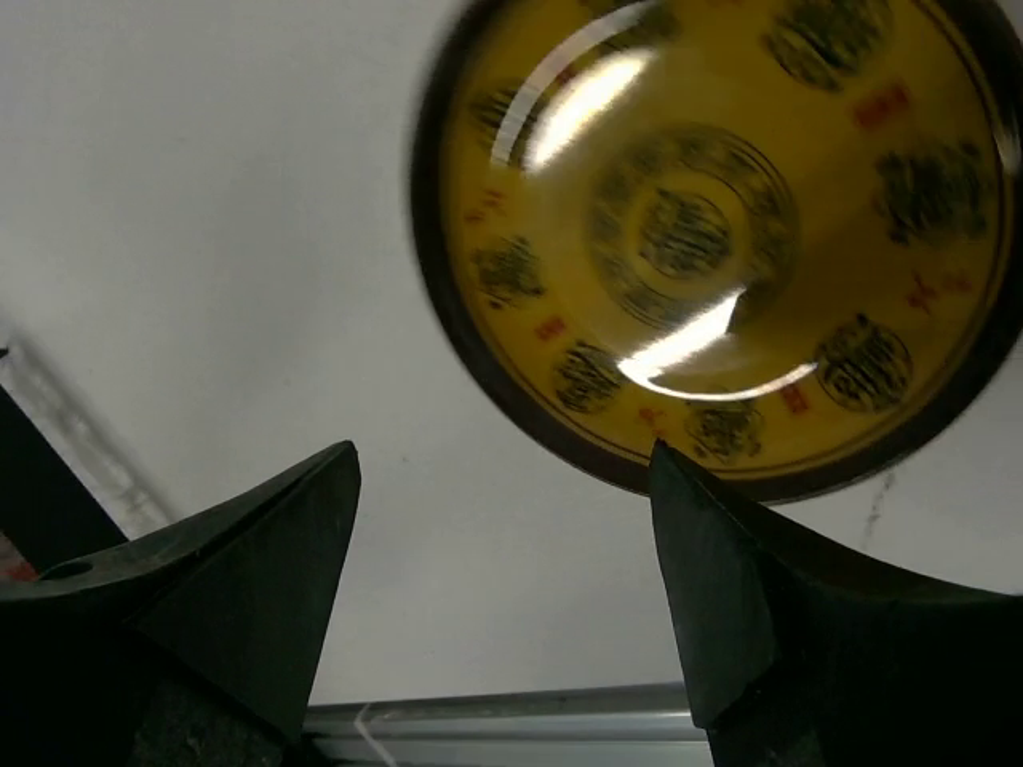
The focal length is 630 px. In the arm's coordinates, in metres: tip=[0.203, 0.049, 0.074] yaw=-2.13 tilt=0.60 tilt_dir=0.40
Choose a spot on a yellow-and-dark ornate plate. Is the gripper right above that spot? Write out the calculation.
Yellow-and-dark ornate plate: at (715, 224)
Spot straight below the gripper: (601, 355)
Gap right in the picture ≈ 0.028 m
Gap up in the picture ≈ 0.044 m
Picture right, in the arm's axes = (cos(yaw), sin(yaw)) = (cos(-2.13), sin(-2.13)) = (-0.531, -0.848)
Picture up, in the arm's axes = (-sin(yaw), cos(yaw)) = (0.848, -0.531)
Move = gap right · picture right + gap up · picture up = 0.028 · (-0.531, -0.848) + 0.044 · (0.848, -0.531) = (0.022, -0.047) m
Target = tip + move = (0.203, 0.049) + (0.022, -0.047) = (0.225, 0.002) m
Distance to move = √(0.022² + (-0.047)²) = 0.052 m
Lined up (within 0.02 m)? 0.052 ≥ 0.02, so no
